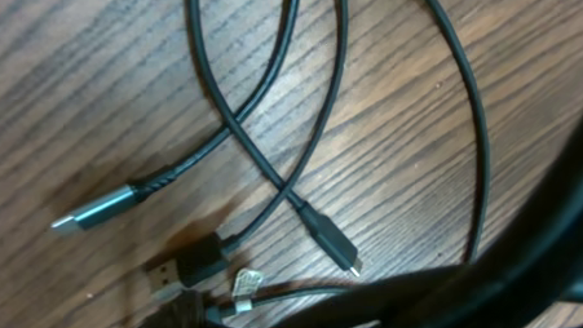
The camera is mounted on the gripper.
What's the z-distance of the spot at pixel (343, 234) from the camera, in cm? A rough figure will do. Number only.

18

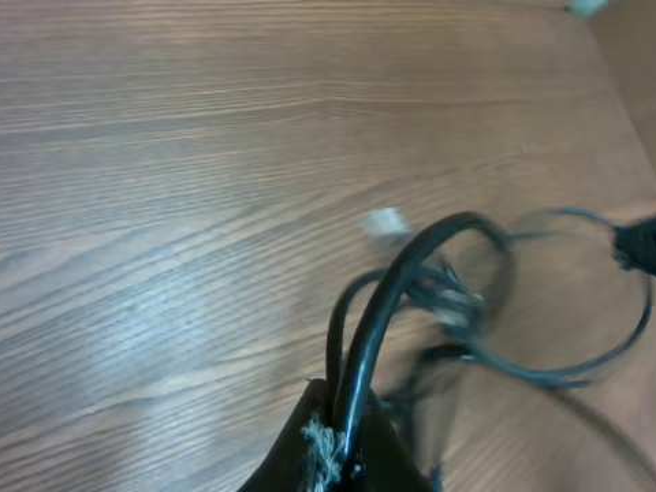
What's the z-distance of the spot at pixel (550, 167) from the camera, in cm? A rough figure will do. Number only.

64

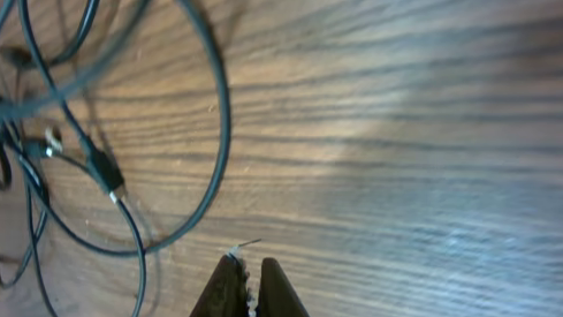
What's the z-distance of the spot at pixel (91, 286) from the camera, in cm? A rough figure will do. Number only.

28

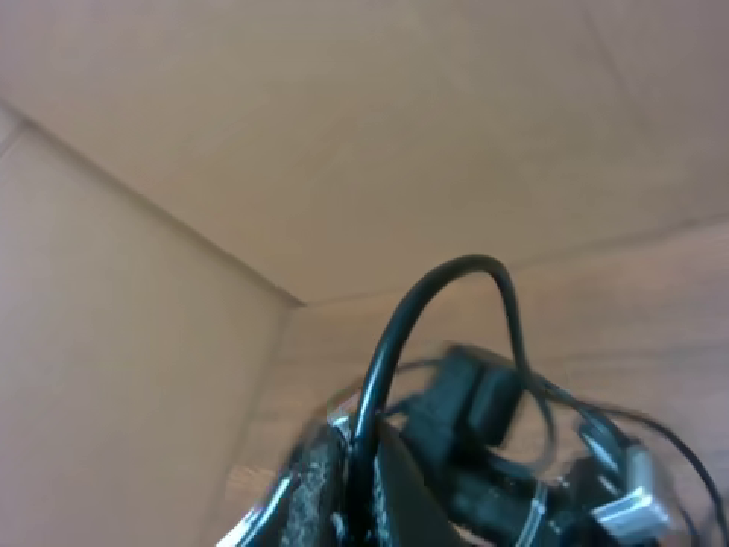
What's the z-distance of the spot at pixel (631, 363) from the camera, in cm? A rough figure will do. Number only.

57

